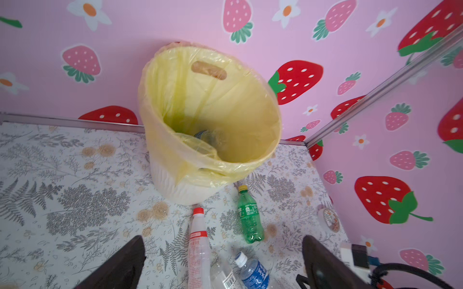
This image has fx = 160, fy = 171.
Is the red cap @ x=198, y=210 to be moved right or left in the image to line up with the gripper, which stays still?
Right
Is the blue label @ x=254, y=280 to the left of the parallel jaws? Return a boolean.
False
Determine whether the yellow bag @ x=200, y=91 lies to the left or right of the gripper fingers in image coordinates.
Left
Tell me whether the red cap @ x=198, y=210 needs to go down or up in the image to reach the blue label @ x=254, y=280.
Down
